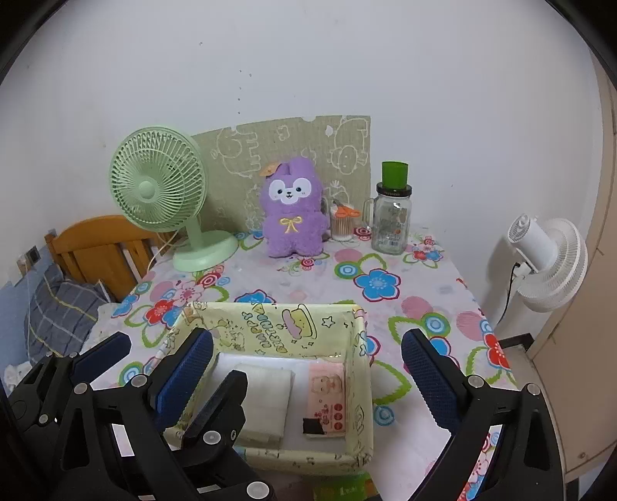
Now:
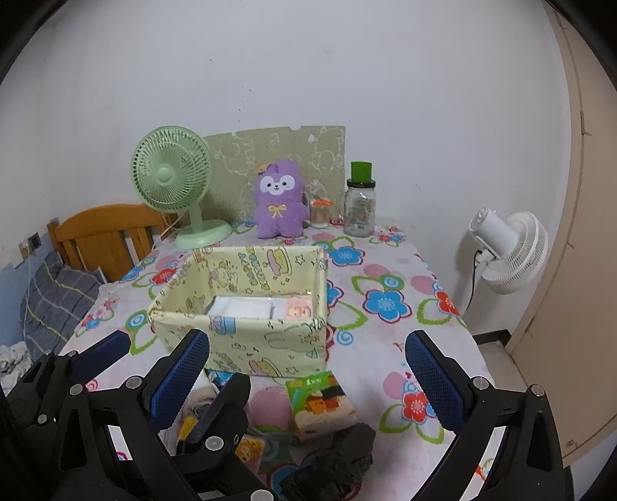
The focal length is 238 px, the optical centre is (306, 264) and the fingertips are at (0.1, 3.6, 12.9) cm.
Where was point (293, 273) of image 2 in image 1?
[318, 336]
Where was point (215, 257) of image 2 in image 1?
[212, 314]
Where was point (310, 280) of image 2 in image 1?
[342, 344]
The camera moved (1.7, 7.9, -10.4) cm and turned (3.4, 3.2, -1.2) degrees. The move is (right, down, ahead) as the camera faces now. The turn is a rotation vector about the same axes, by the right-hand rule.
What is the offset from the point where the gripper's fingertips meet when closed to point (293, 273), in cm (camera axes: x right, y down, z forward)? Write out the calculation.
In image 1: (318, 336)
Lens distortion: small
Corrected for the turn = (318, 336) rotated by (-3.4, -3.2, 1.2) degrees = (303, 352)
Parallax in y = 352 − 273 = 79 px
Pixels from centre = 352 − 264 = 88 px
Depth = (focal length × move down − pixels from centre × move ahead) ÷ parallax = (238 × 7.9 − 88 × (-10.4)) ÷ 79 = (1880.2 − (-915.2)) ÷ 79 = 2795.4 ÷ 79 = 35.4 cm
Right of the camera = (x − centre x) × depth ÷ focal length = (293 − 306) × 35.4 ÷ 238 = -1.9 cm
Down from the camera = (y − centre y) × depth ÷ focal length = (273 − 264) × 35.4 ÷ 238 = 1.3 cm
From the fingertips = (right, down, depth) − fingertips = (-1.9, 1.3, 35.4) − (0.1, 3.6, 12.9) = (-2.0, -2.3, 22.5) cm
Between the fingers? no
